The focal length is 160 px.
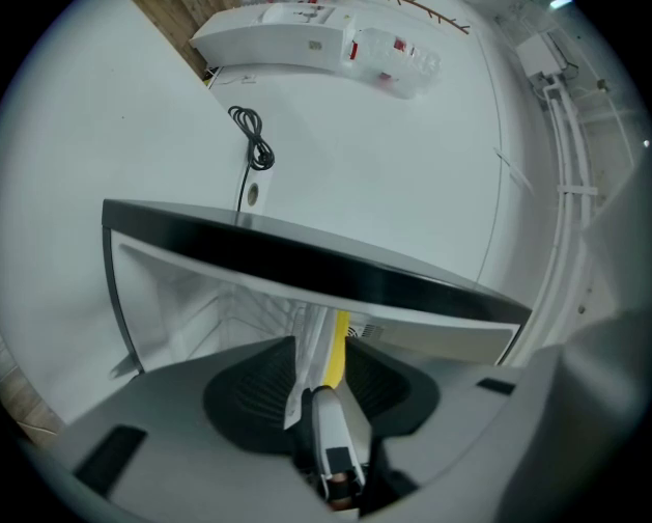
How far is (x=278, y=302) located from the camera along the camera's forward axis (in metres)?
0.302

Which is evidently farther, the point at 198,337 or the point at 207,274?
the point at 198,337

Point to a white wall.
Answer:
(409,183)

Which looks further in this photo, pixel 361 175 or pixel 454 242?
pixel 454 242

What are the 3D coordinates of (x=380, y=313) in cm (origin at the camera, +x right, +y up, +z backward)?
(3.1, -3.0, -8.4)

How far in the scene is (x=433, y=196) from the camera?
667 millimetres

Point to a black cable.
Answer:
(255, 140)

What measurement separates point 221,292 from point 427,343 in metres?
0.392

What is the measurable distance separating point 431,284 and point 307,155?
26.07 inches

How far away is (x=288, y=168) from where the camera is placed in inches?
21.82

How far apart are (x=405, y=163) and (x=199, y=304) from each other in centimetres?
88.3

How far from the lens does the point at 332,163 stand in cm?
57.6

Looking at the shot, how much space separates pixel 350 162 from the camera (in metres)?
0.585

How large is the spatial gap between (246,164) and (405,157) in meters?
0.696

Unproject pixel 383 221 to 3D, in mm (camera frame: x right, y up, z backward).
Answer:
(252, 177, -655)

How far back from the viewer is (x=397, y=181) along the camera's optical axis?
0.627 m

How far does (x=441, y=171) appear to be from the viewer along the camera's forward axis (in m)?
0.647

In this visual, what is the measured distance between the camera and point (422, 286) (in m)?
0.081

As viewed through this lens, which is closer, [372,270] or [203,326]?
[372,270]
